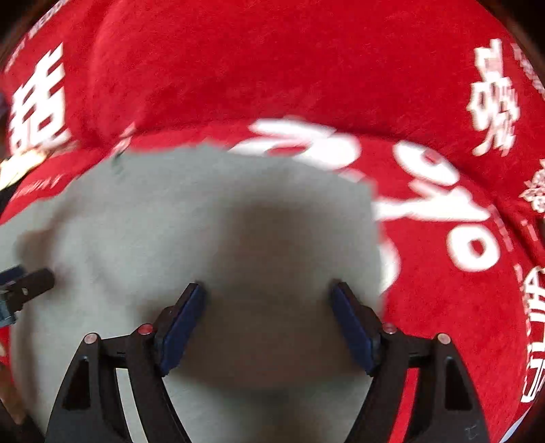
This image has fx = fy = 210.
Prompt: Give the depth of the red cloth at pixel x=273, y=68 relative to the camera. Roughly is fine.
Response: Its depth is about 7 in.

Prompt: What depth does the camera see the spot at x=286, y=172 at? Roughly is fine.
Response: Depth: 6 in.

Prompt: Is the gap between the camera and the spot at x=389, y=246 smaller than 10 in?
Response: Yes

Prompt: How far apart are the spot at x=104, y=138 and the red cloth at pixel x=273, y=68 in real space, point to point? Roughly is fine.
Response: About 12 in.

